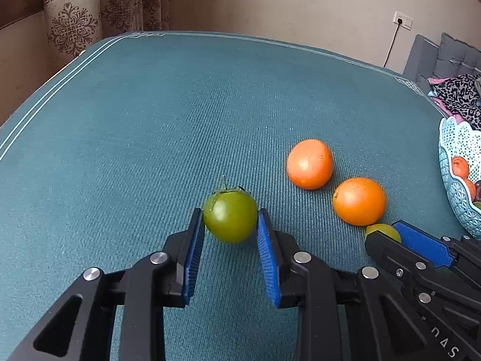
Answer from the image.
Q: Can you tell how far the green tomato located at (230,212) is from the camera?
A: 11.2 cm
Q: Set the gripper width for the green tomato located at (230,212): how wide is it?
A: 2.9 cm
